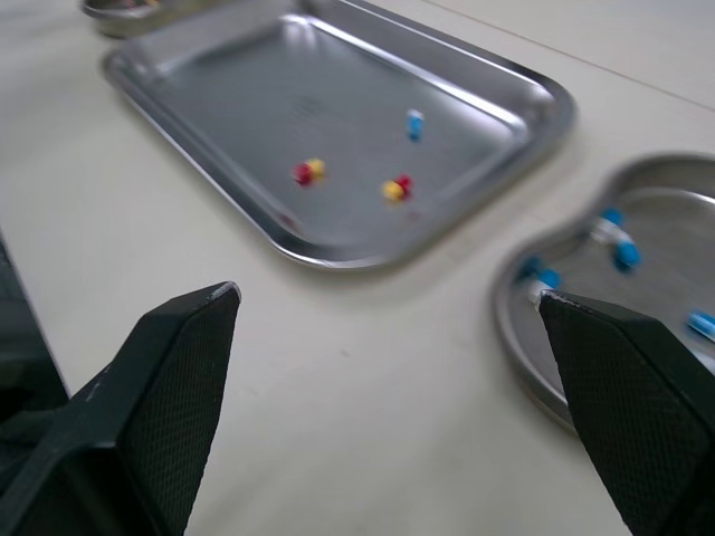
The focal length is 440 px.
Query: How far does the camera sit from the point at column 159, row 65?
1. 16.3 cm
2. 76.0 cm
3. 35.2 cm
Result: 3
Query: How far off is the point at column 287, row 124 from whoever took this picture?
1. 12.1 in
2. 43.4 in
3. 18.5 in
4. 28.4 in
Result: 1
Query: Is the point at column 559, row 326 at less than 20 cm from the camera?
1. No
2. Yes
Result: 2
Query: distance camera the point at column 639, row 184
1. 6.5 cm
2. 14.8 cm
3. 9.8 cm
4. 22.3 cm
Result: 4
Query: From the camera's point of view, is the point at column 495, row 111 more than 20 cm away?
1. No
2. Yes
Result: 2
